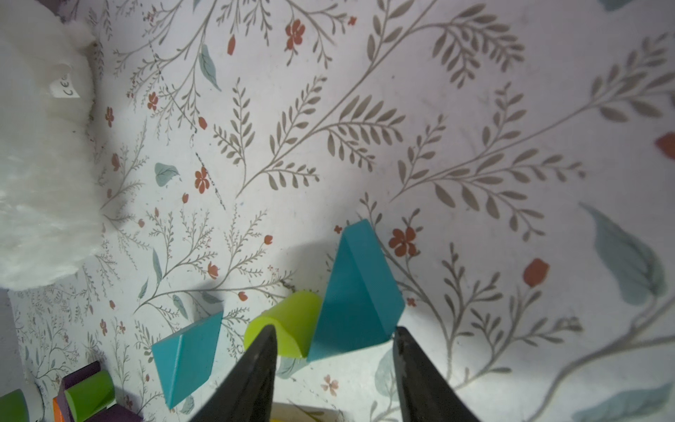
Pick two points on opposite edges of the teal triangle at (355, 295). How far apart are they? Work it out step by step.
Physical span ≈ 3.2 cm
Opposite edges: (326, 287), (403, 309)
Span in the image = √((403 - 326)² + (309 - 287)²) = 80 px
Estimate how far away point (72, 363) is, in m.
0.317
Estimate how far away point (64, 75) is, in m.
0.187
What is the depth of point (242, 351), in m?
0.162
